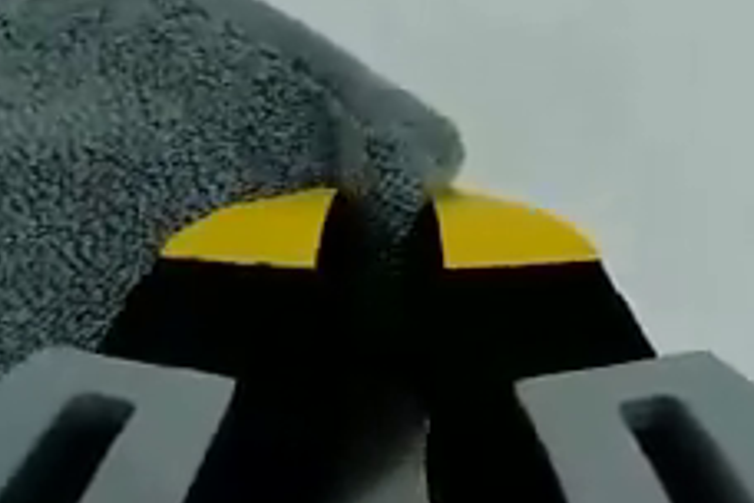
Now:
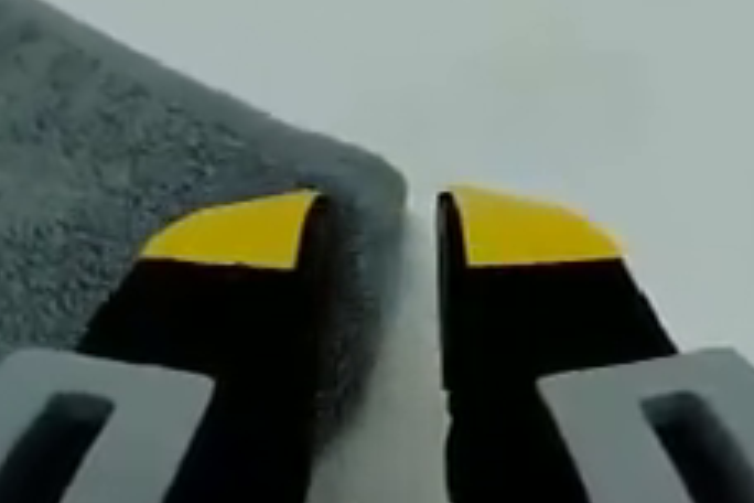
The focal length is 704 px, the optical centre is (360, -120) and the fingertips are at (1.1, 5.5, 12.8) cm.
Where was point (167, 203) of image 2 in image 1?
[225, 146]
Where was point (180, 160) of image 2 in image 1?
[244, 96]
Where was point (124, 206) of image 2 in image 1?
[170, 142]
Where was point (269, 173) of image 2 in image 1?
[336, 129]
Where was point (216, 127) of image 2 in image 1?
[292, 61]
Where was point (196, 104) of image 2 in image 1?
[265, 31]
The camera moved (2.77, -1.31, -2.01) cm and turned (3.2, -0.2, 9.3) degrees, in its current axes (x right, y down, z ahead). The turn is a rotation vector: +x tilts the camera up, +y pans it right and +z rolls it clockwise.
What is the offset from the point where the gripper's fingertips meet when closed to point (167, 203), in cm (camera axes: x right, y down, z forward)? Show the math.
Same point in image 1: (225, 146)
Lens distortion: too large to triangulate
Estimated depth ~ 14.9 cm
Right of the camera ~ -4.6 cm
Down from the camera ~ 7.6 cm
From the fingertips = (right, down, depth) - fingertips = (-4.6, 7.6, 14.9) - (1.1, 5.5, 12.8) = (-5.7, 2.1, 2.1) cm
Would closing now pinch that exact spot? no
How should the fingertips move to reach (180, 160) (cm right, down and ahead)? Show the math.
Same point in image 1: (244, 96)
Lens distortion: too large to triangulate
Estimated depth ~ 15.9 cm
Right of the camera ~ -4.4 cm
Down from the camera ~ 6.9 cm
From the fingertips = (right, down, depth) - fingertips = (-4.4, 6.9, 15.9) - (1.1, 5.5, 12.8) = (-5.5, 1.4, 3.1) cm
Would closing now pinch that exact spot? no
